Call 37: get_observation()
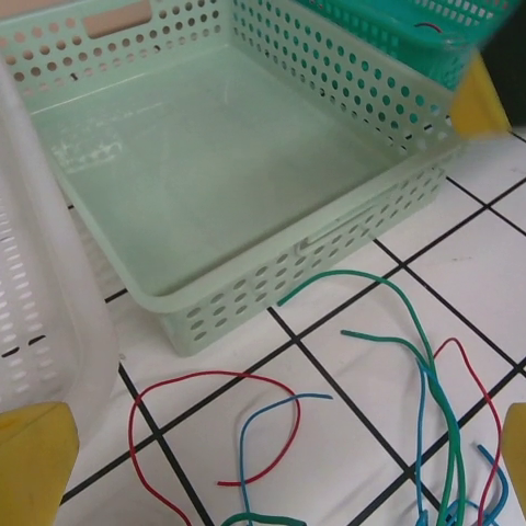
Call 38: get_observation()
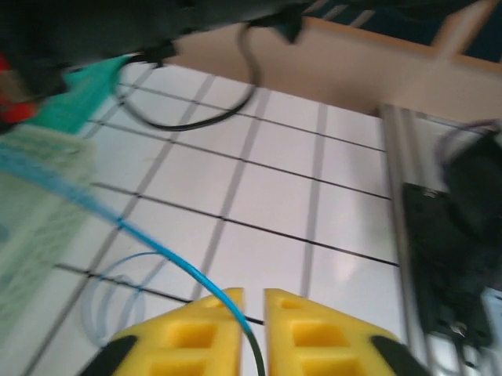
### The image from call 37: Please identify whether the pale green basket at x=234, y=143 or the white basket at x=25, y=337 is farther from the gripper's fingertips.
The pale green basket

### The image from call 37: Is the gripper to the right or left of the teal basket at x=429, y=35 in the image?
Left

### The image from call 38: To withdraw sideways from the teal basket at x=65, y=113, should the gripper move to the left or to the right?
Right

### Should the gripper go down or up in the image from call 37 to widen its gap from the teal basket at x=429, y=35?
Down

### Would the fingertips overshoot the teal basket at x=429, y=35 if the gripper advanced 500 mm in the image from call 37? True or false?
True

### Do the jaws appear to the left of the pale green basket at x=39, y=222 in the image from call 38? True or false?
False

